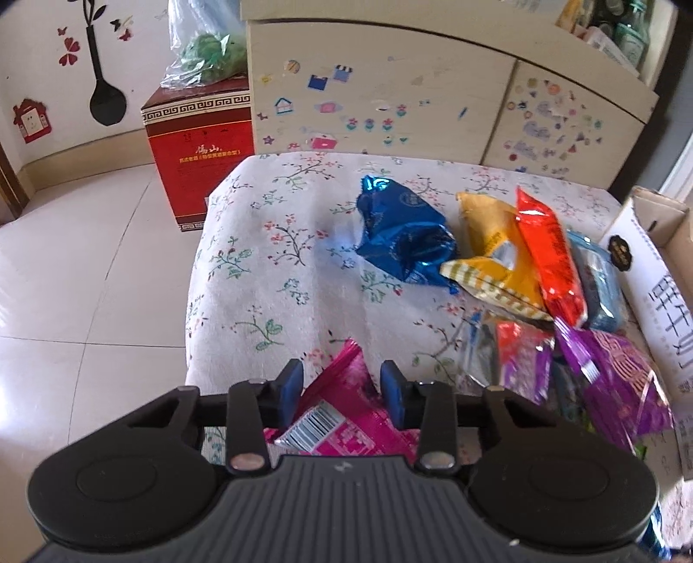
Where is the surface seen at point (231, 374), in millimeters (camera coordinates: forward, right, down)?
(178, -66, 49)

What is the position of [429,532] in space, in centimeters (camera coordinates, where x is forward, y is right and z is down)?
(4.1, 1.5, 4.1)

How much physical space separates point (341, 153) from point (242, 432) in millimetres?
321

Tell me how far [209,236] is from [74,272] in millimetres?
568

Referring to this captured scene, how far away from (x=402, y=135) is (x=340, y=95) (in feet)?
0.271

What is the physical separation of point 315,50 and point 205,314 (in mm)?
247

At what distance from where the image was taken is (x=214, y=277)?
221 mm

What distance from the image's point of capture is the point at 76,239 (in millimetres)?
599

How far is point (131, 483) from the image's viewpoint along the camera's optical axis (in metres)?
0.044

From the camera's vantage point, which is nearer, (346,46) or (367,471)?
(367,471)

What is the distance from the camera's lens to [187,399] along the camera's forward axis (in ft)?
0.277

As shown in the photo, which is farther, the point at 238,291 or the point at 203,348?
the point at 238,291

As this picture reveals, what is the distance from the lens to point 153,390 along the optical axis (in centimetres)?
43.2

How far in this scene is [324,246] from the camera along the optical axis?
240 millimetres

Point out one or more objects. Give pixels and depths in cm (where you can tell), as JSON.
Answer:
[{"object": "red carton", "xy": [199, 147], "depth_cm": 47.4}, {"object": "floral cloth", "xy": [277, 260], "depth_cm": 23.0}, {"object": "pink snack pack", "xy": [342, 416]}]

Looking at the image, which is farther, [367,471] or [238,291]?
[238,291]

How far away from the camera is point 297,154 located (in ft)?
1.061

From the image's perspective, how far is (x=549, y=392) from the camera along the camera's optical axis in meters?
0.180
